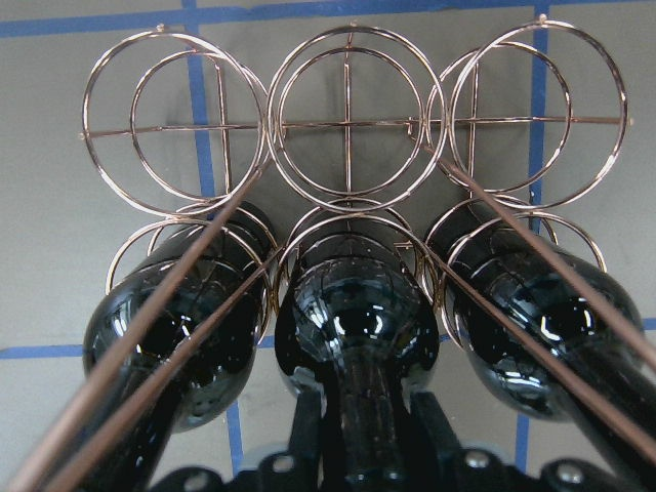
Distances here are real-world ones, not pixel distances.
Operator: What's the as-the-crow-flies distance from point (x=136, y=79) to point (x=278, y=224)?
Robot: roughly 14.0 centimetres
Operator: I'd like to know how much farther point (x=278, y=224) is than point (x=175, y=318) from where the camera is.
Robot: roughly 16.7 centimetres
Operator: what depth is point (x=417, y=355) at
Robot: roughly 18.0 centimetres
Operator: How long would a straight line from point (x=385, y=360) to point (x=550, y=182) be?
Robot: roughly 24.5 centimetres
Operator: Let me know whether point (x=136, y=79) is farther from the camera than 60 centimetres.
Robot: no
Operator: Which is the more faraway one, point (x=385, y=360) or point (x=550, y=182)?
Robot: point (x=550, y=182)
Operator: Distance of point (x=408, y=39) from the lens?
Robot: roughly 32.2 centimetres
